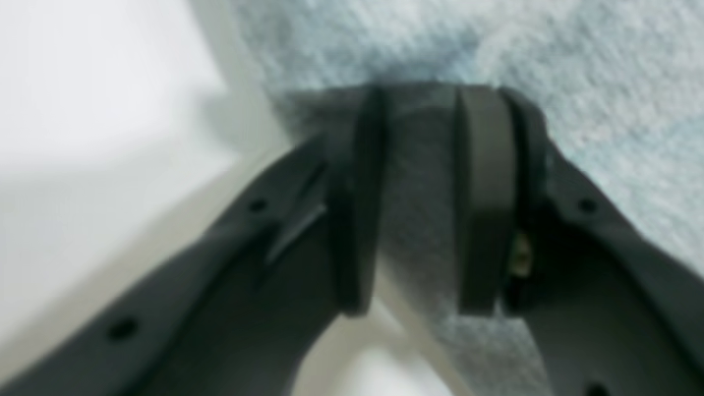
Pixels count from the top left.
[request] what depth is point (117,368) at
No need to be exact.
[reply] About 6cm.
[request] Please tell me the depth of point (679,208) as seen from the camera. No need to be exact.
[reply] About 11cm.
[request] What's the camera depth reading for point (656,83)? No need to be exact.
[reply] About 11cm.
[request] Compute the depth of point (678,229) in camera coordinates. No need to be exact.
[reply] About 11cm.
